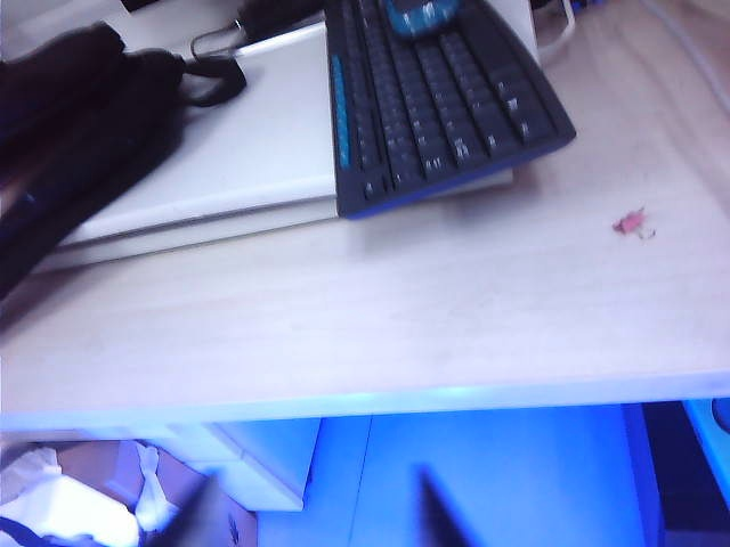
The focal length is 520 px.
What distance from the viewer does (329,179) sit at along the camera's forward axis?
379mm

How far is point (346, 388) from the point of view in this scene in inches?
12.28

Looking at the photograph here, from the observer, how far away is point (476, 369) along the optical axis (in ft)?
0.948

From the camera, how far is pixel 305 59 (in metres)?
0.565

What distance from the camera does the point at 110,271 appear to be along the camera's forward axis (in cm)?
50.7

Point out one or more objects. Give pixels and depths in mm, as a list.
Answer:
- small pink scrap [630,223]: 322 mm

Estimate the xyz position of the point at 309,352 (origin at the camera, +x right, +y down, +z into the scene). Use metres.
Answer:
(-0.041, 0.053, 0.342)

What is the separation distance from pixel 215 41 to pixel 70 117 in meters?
0.312

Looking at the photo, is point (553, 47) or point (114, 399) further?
point (553, 47)

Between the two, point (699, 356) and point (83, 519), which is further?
point (83, 519)

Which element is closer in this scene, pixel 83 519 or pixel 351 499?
pixel 83 519

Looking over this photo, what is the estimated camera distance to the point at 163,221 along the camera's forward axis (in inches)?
17.78

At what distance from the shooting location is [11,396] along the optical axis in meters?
0.425

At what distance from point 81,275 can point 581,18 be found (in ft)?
1.858

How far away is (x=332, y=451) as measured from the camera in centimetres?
112.0

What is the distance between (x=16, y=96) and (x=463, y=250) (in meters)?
0.391

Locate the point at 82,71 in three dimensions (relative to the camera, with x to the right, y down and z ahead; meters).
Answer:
(-0.268, -0.186, 0.483)

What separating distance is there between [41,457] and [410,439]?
0.657 meters
